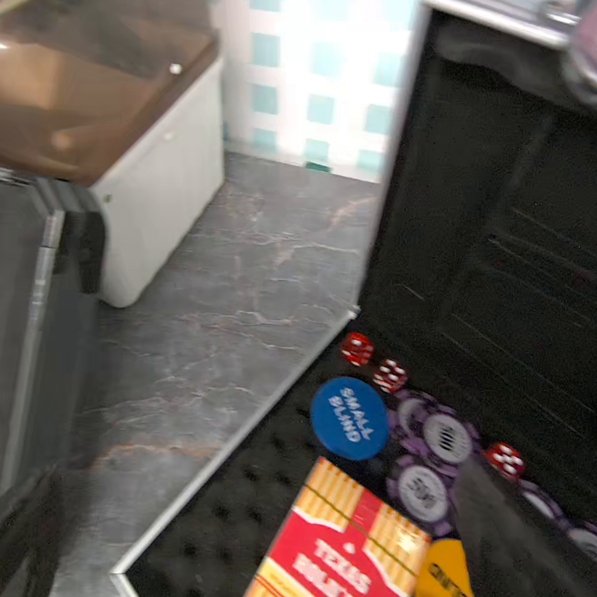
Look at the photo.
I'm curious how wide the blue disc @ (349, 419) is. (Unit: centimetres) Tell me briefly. Best guess: 5 cm.
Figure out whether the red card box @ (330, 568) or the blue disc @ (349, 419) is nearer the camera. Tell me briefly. The red card box, it seems.
